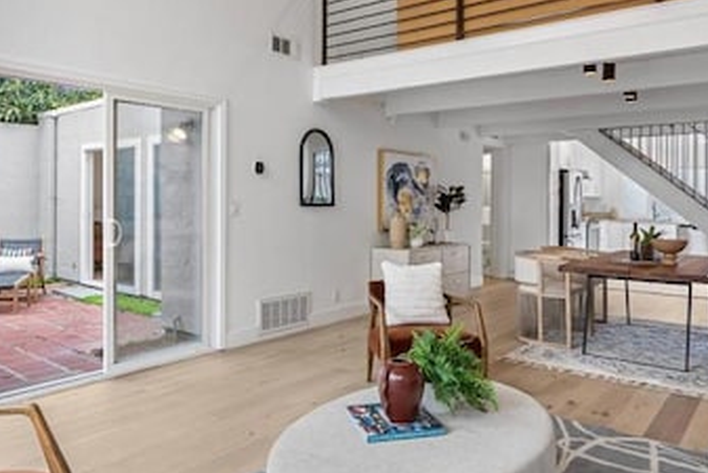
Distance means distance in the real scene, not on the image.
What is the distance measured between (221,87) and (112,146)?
45.6 inches

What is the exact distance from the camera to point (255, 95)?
536cm

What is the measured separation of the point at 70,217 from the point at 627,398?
8.29 meters

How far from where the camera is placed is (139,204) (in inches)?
197

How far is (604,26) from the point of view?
13.7 ft

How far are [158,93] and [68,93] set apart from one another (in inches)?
261

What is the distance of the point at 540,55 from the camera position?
4.45 metres

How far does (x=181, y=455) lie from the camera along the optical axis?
3.13 m

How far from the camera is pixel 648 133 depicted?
32.6ft

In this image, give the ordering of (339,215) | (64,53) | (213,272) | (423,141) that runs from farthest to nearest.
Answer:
1. (423,141)
2. (339,215)
3. (213,272)
4. (64,53)

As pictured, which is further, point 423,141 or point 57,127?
point 57,127

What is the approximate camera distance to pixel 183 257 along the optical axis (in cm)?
516

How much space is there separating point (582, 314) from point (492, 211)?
16.9 ft

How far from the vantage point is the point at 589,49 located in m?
4.24

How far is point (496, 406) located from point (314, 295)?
12.3ft

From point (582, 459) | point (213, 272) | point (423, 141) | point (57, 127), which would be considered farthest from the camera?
point (57, 127)

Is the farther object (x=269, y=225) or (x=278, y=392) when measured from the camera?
(x=269, y=225)

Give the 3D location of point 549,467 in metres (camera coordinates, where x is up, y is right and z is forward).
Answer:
(-0.81, 0.68, 2.22)

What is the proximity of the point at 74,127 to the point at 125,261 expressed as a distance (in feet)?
17.5

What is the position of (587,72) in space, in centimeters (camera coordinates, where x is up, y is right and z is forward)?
(134, 186, 480)

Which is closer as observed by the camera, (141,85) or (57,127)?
(141,85)

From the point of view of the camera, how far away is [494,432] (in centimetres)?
234

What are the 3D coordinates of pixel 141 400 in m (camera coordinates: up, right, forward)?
(-1.08, -1.43, 3.94)
